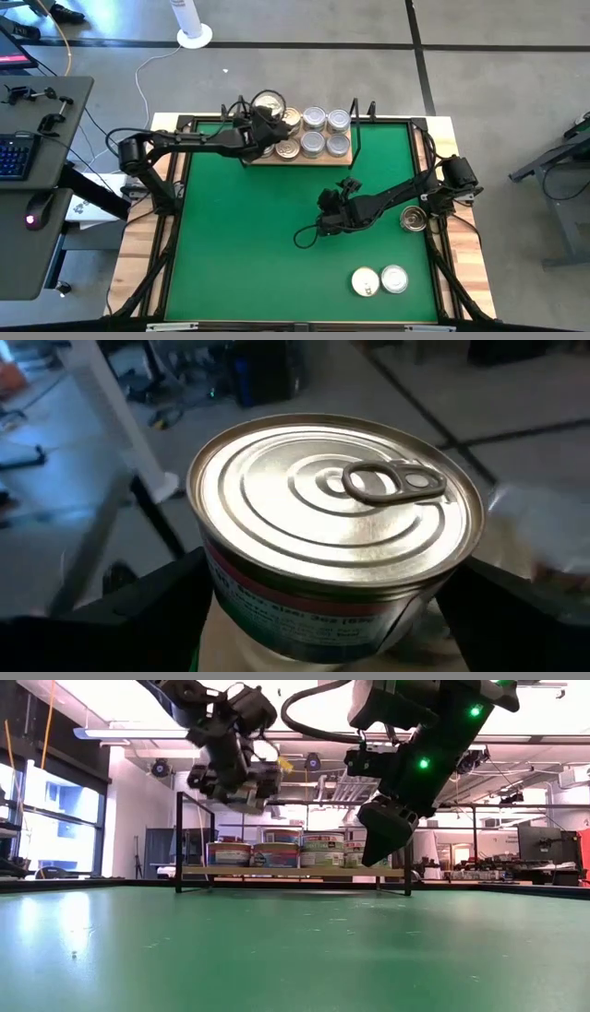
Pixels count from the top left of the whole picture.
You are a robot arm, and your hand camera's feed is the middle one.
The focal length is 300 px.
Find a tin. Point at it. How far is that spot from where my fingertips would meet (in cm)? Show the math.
Where the fingertips would meet: at (324, 560), depth ≈ 11.0 cm
Tin: at (336, 538), depth ≈ 7.6 cm
Forward = object depth − fingertip depth = 7.6 − 11.0 = -3.4 cm
Right of the fingertips ≈ 0.0 cm
Down from the fingertips ≈ -1.1 cm
Total distance = √(forward² + right² + down²) = √((-3.4)² + 0.0² + (-1.1)²) = 3.6 cm
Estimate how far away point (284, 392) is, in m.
2.568
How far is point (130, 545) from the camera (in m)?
1.548
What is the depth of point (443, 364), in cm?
274.8
